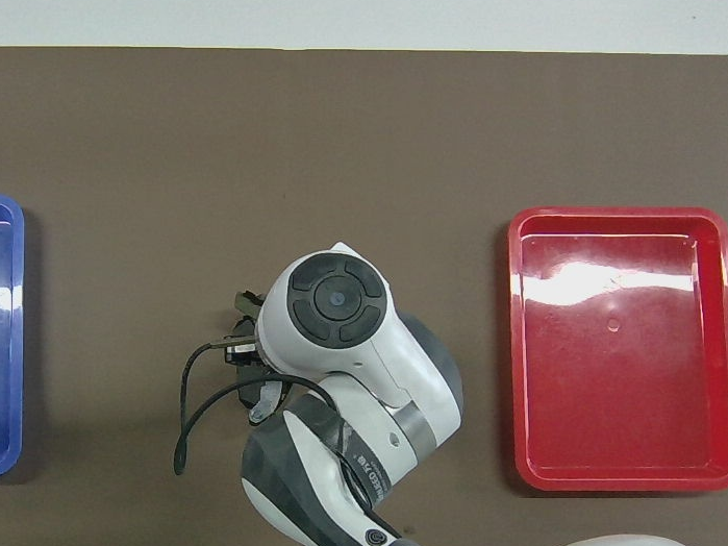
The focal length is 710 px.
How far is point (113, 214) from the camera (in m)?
0.88
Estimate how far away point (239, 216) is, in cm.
88.1
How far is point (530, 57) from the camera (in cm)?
90.1
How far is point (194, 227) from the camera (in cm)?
87.9
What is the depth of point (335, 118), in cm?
89.1
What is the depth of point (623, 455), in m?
0.84
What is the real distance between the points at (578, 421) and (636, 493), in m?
0.10
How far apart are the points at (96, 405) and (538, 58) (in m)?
0.70
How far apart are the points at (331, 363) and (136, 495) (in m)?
0.43
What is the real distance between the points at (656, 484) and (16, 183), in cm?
83.9
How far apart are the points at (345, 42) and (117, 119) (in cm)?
30.5
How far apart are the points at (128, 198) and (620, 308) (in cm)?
61.2
